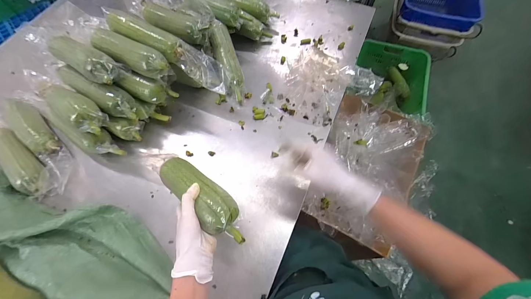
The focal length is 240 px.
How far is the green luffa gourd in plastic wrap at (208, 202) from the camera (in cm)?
42.5
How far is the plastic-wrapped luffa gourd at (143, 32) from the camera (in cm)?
58.2
